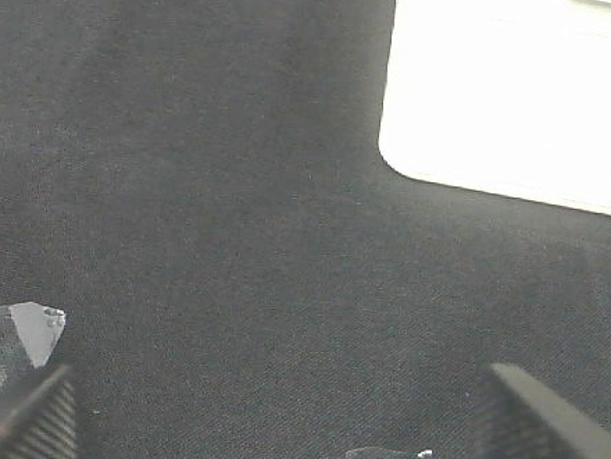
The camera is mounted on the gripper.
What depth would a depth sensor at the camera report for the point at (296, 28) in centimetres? Measured from the camera, the point at (296, 28) is 58.2cm away.
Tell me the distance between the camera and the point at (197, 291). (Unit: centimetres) The range from the camera to the point at (197, 291) is 41.4cm.
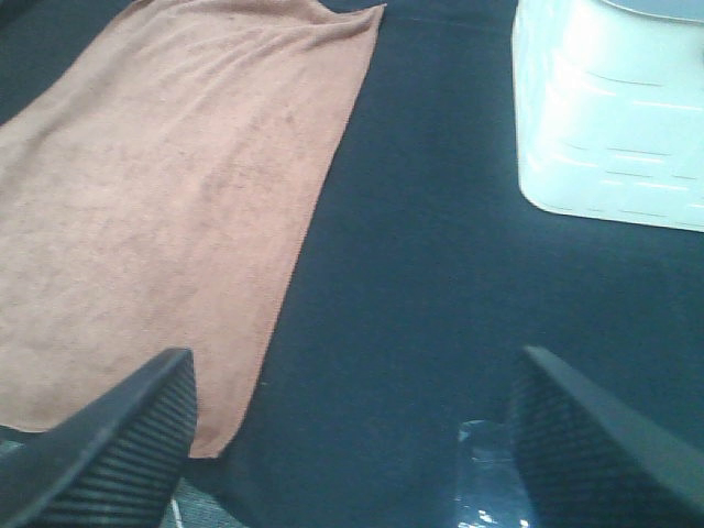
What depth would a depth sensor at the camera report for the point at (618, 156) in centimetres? Measured from the camera, the point at (618, 156) is 40.5cm away.
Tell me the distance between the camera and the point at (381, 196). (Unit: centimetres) The range from the camera to the point at (381, 196) is 48.0cm.
